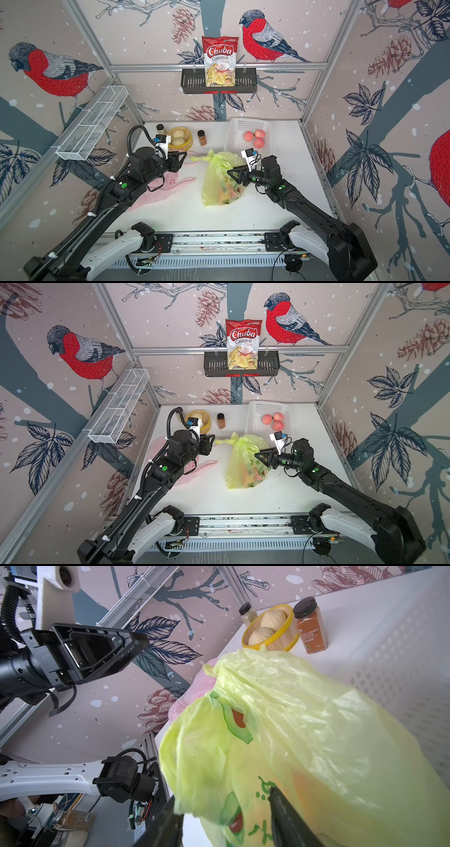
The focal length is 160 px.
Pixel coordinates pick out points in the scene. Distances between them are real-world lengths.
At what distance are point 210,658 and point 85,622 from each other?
0.470m

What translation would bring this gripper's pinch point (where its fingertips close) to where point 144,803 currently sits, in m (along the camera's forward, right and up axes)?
(0.357, -0.234, -0.214)

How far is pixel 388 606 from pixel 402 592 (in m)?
0.036

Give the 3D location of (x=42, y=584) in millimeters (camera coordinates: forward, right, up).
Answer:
(176, -205, 124)

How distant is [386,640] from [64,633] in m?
0.381

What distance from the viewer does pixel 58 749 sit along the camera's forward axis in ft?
1.939

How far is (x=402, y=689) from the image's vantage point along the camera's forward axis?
0.726 feet

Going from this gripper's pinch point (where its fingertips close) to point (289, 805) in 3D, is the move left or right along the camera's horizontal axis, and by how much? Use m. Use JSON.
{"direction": "right", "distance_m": 0.032}

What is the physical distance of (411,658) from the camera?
0.208m

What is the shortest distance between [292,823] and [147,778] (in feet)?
1.584

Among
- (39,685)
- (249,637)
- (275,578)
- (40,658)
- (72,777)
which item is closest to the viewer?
(40,658)

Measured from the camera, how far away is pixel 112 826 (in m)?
0.511

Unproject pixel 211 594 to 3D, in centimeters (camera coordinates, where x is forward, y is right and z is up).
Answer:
(70.4, -6.4, 46.0)

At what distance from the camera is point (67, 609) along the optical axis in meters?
0.201

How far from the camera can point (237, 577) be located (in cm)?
71.2

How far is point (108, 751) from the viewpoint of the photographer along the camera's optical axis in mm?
677

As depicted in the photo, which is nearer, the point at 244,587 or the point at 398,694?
the point at 398,694

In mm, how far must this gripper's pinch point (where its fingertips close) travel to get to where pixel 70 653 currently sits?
230

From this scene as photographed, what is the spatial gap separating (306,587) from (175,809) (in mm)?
702

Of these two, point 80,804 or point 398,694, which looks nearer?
point 398,694

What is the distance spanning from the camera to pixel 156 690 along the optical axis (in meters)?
0.702

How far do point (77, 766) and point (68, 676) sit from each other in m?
0.306

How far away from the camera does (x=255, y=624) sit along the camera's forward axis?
53.0 centimetres

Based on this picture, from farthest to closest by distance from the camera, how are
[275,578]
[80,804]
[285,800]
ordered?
[80,804] → [275,578] → [285,800]

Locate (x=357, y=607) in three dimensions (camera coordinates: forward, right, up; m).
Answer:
(0.371, 0.311, 0.213)

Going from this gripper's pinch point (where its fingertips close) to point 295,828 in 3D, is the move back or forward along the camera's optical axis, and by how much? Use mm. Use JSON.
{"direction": "back", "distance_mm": 28}

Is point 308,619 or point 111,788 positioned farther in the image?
point 111,788
